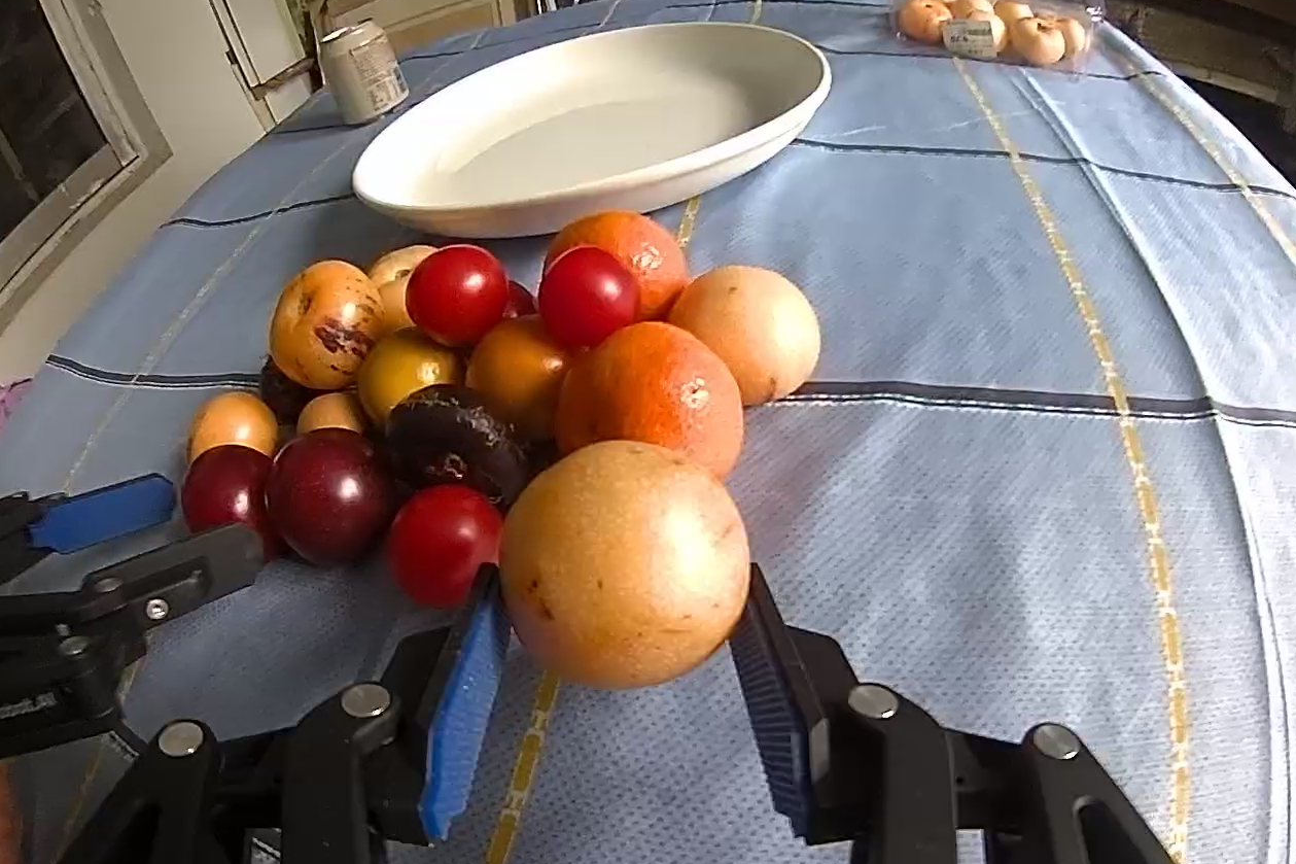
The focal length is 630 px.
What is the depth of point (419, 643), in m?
0.09
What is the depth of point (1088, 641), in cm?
11.5
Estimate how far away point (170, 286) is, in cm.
36.7
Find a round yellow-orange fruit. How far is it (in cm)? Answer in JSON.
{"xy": [624, 564], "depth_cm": 9.5}
